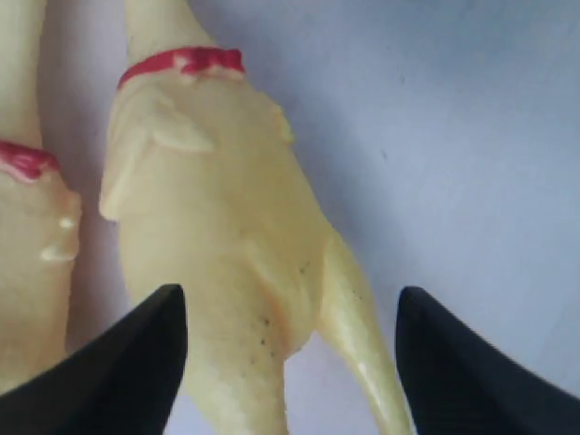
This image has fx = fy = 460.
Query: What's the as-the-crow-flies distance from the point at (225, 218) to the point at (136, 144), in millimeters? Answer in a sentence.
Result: As the crow flies, the point at (225, 218) to the point at (136, 144) is 40 millimeters.
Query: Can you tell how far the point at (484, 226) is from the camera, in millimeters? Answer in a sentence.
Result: From the lens, the point at (484, 226) is about 234 millimeters away.
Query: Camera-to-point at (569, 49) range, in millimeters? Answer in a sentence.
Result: From the viewpoint of this photo, the point at (569, 49) is 237 millimeters away.
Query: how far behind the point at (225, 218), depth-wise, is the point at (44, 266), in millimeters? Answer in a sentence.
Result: Compared with the point at (225, 218), the point at (44, 266) is farther from the lens by 27 millimeters.
